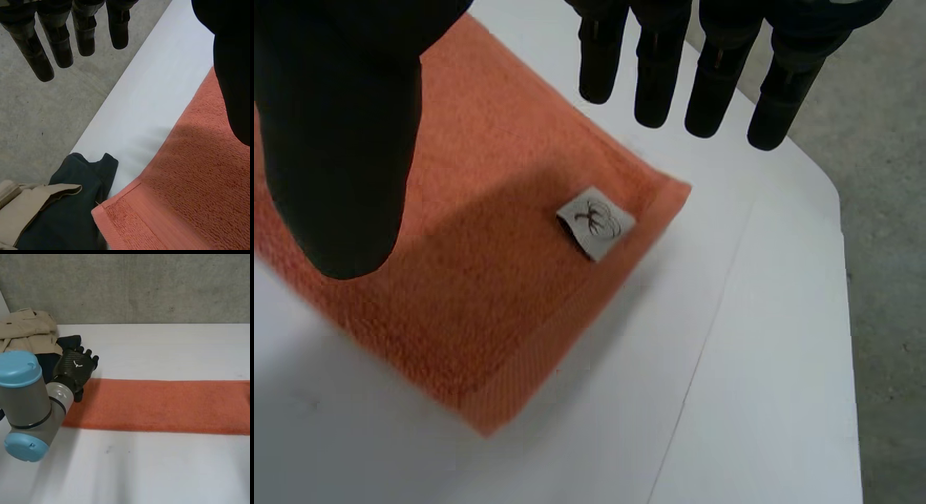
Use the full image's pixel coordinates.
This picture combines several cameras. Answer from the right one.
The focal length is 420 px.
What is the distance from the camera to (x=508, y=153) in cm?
24.2

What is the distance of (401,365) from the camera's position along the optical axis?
0.15 m

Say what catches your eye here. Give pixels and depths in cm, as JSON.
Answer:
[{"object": "grey floor", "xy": [884, 157], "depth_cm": 58.2}, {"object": "small white label", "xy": [596, 222], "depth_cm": 24.7}]

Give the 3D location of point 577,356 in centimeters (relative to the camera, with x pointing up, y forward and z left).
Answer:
(-4.9, 18.9, 0.4)

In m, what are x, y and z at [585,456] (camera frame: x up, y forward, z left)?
(-0.083, 0.164, 0.000)

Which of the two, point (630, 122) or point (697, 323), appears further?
point (630, 122)

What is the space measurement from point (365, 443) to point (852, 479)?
26.7 cm

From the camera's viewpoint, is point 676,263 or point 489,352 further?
point 676,263

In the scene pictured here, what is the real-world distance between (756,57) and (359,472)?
659 millimetres

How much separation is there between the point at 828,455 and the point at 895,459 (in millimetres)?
818

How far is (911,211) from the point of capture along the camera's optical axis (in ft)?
1.97

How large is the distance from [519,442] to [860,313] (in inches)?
29.52

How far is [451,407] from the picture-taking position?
149 millimetres

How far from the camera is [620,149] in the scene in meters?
0.30

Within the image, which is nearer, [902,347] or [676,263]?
[676,263]

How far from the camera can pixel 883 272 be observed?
66.0 centimetres

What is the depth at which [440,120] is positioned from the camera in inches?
8.93

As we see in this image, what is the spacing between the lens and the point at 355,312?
149 millimetres
